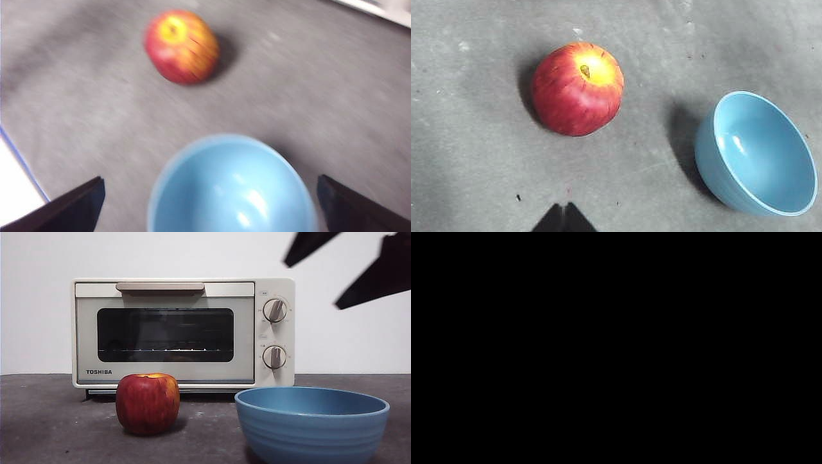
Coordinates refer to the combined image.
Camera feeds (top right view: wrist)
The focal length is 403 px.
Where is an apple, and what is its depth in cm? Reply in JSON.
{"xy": [578, 89], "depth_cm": 30.0}
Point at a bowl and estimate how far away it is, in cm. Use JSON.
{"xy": [756, 152], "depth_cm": 42.5}
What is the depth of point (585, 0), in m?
0.444
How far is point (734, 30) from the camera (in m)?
0.549
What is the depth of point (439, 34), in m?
0.343
